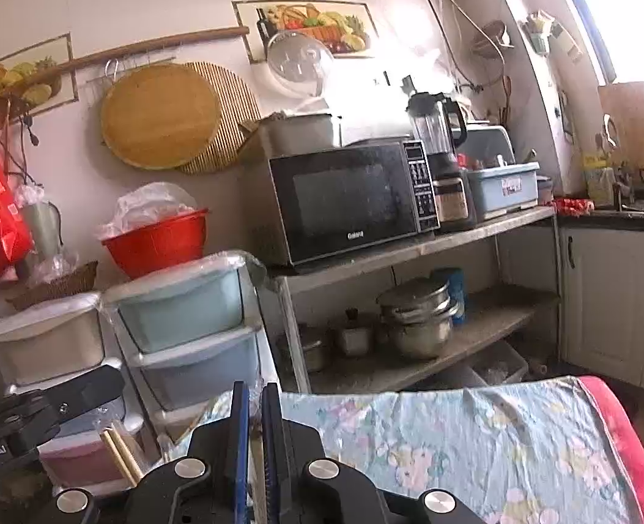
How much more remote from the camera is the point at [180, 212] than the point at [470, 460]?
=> Around 0.387 metres deeper.
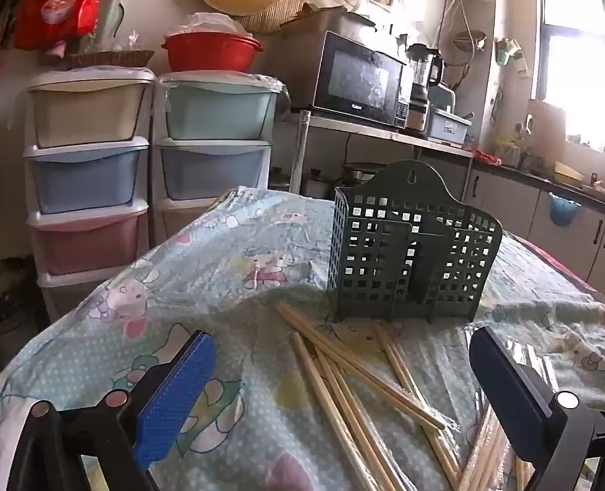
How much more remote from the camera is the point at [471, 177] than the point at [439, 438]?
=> Around 1.361 metres deeper.
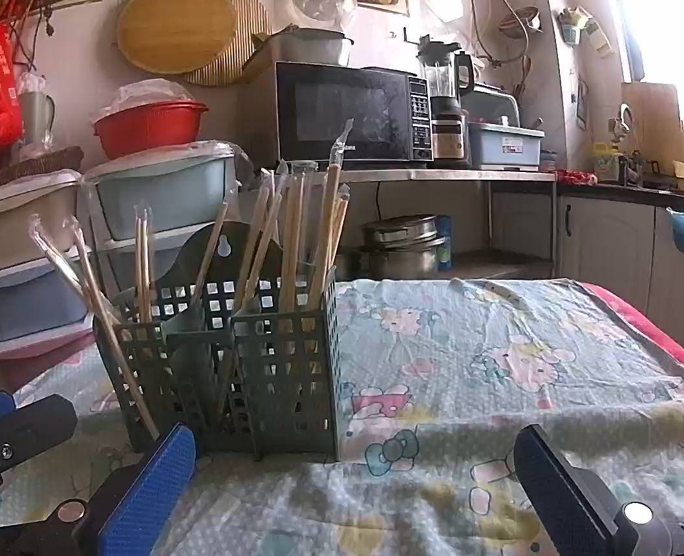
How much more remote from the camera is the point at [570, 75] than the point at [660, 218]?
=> Around 0.495 metres deeper.
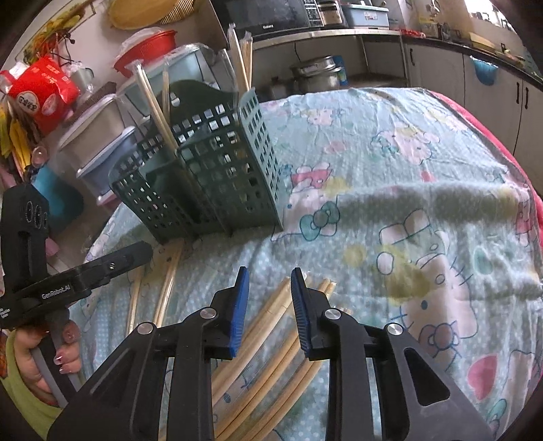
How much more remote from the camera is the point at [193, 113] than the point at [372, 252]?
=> Around 0.040 metres deeper.
